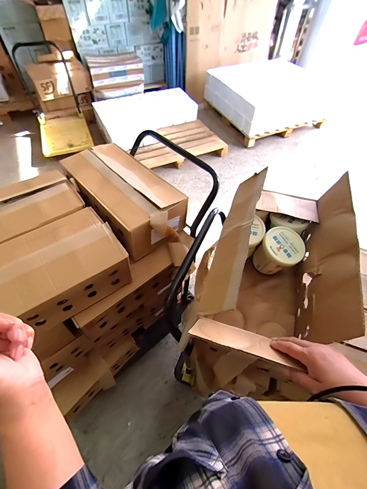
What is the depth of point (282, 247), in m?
0.674
